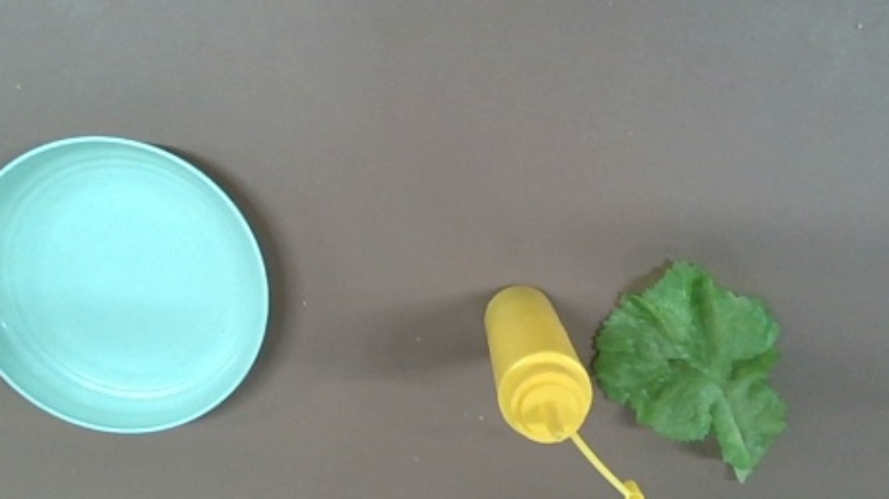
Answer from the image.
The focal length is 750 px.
Prompt: Seen from the camera, is the motion right or left when the hand shifts sideways from where the yellow squeeze bottle at (542, 379) is to where the green lettuce leaf is?
Response: right

Prompt: If I want a cropped picture showing the green lettuce leaf without the yellow squeeze bottle at (542, 379), should I cut from the left or right side?
Response: left

